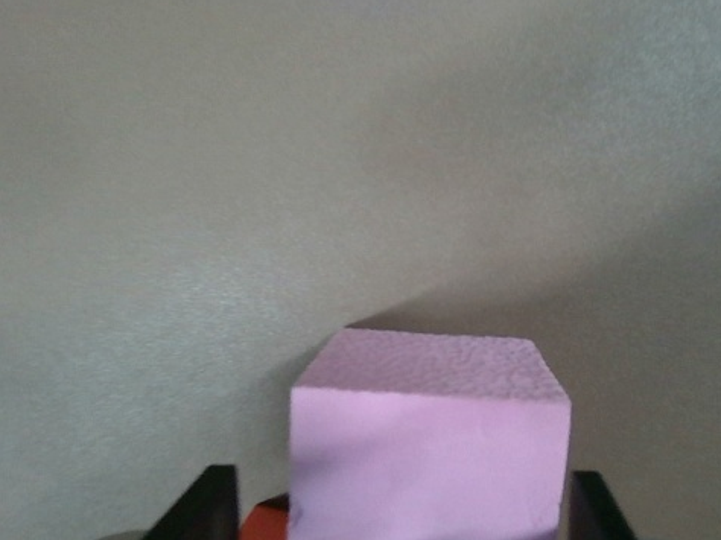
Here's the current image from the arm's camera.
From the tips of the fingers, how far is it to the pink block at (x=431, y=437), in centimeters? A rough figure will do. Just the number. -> 5
